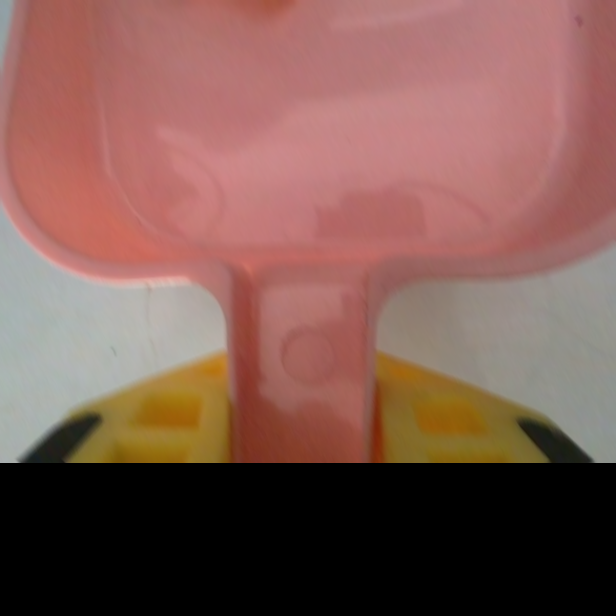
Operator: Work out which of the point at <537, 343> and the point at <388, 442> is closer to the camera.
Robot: The point at <388, 442>.
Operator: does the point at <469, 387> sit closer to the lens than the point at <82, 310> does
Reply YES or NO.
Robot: YES.
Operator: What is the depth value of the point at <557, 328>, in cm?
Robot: Around 13.3 cm.
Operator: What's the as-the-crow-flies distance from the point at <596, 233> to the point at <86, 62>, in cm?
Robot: Around 12.4 cm.
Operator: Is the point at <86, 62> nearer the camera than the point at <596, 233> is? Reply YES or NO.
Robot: NO.
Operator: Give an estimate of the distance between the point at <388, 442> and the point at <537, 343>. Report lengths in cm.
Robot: Around 9.2 cm.
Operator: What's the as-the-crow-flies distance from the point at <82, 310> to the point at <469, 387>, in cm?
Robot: Around 16.0 cm.
